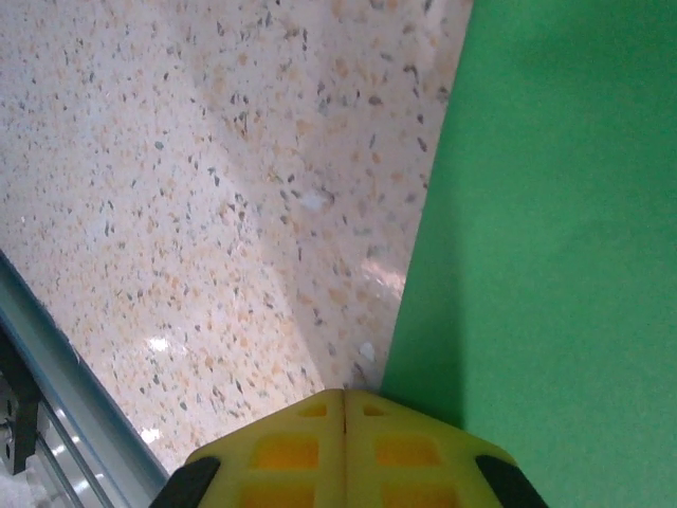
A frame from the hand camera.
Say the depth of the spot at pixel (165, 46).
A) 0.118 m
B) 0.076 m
A)
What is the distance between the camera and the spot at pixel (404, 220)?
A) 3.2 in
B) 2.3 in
A)
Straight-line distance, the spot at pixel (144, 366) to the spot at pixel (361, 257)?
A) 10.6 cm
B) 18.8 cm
A)
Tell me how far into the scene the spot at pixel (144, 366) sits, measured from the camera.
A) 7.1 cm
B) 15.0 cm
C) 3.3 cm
B)
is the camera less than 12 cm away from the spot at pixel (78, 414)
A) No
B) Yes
A)
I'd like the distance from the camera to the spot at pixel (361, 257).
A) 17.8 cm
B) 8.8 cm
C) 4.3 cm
B)
